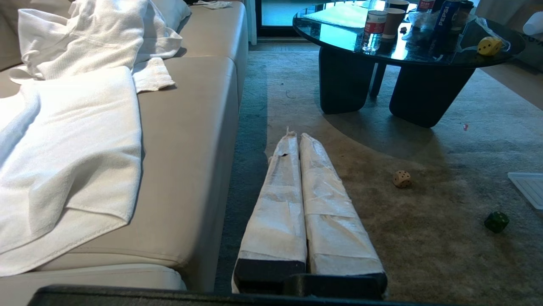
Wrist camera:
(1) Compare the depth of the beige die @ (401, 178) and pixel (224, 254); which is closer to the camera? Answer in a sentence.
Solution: The nearer to the camera, of the beige die @ (401, 178) and pixel (224, 254), is pixel (224, 254).
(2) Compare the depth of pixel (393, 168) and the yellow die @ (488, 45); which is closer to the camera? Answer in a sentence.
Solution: The nearer to the camera, of pixel (393, 168) and the yellow die @ (488, 45), is the yellow die @ (488, 45).
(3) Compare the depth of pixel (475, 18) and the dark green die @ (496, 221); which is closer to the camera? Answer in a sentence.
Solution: The nearer to the camera, of pixel (475, 18) and the dark green die @ (496, 221), is the dark green die @ (496, 221).
